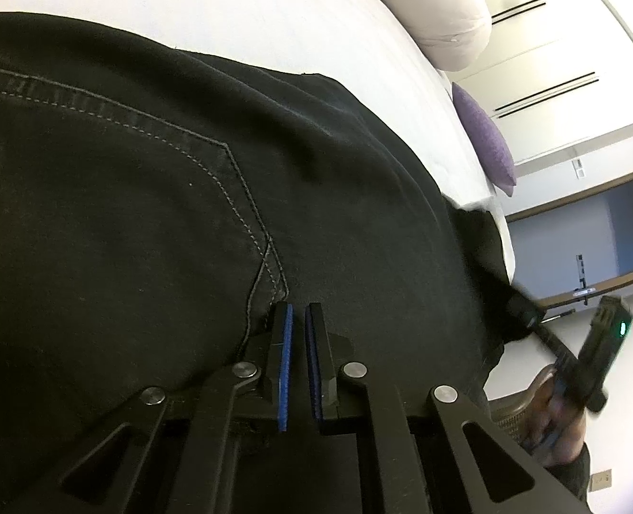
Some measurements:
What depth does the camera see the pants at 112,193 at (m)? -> The camera is separated from the pants at 112,193 by 0.075 metres.
